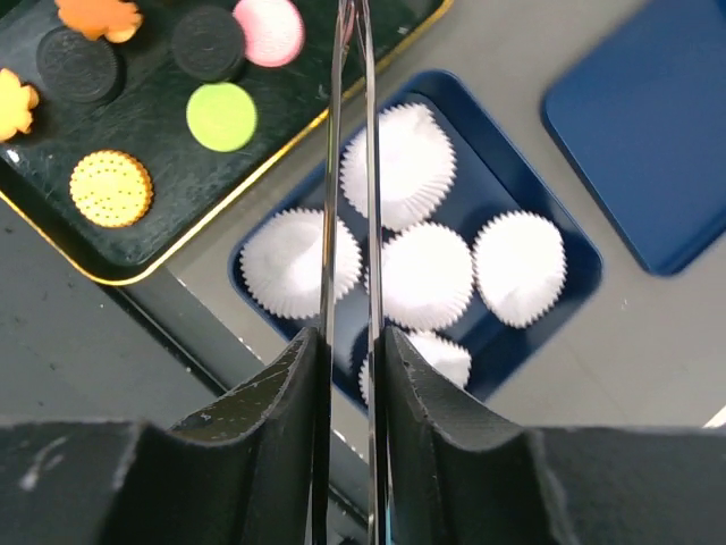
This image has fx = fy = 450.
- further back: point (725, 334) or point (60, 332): point (725, 334)
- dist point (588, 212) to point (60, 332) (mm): 396
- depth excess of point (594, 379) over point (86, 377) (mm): 64
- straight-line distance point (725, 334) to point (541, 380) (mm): 173
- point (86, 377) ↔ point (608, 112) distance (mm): 428
